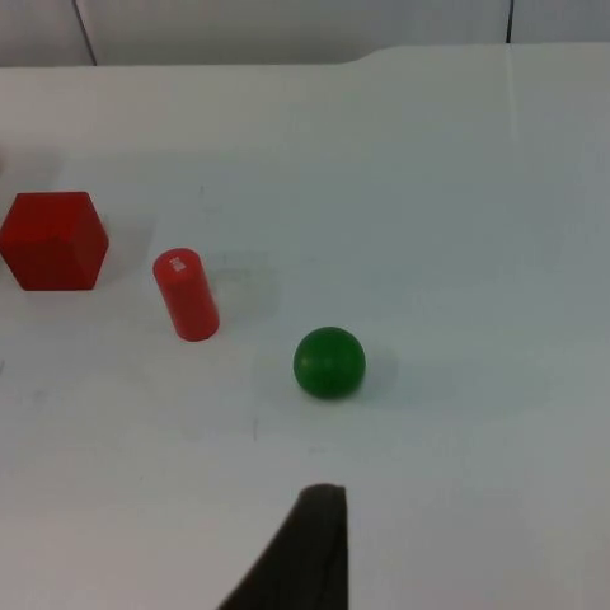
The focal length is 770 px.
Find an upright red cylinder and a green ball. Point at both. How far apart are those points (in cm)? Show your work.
Upright red cylinder: at (187, 294), depth: about 47.6 cm
Green ball: at (328, 362), depth: about 45.5 cm
Gap in the image plane: about 9.7 cm
Depth gap = 47.6 - 45.5 = 2.1 cm
Straight-line distance = sqrt(gap in the image plane^2 + depth gap^2) = sqrt(9.7^2 + 2.1^2) = 9.9 cm
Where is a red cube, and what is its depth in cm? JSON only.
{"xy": [54, 239], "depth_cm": 50.7}
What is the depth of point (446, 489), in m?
0.433
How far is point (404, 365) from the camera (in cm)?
49.2
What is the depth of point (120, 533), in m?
0.423
